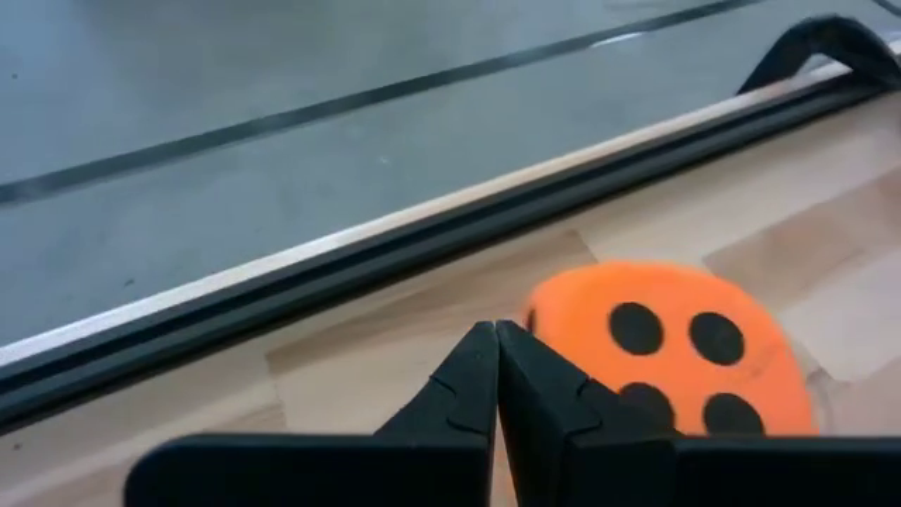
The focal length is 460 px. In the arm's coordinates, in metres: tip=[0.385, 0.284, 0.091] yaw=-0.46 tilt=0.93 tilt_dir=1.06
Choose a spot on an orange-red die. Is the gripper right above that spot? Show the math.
Orange-red die: pixel (665, 331)
Going straight down, the gripper lands at: (463, 433)
Error right in the picture ≈ 0.056 m
Error up in the picture ≈ 0.013 m
Picture right, in the arm's axes = (cos(yaw), sin(yaw)) = (cos(-0.46), sin(-0.46)) = (0.896, -0.444)
Picture up, in the arm's axes = (-sin(yaw), cos(yaw)) = (0.444, 0.896)
Move = error right × picture right + error up × picture up = 0.056 × (0.896, -0.444) + 0.013 × (0.444, 0.896) = (0.056, -0.013) m
Target = tip + move = (0.385, 0.284) + (0.056, -0.013) = (0.441, 0.271) m
Distance to move = √(0.056² + (-0.013)²) = 0.057 m
Lined up (within 0.02 m)? 0.057 ≥ 0.02, so no
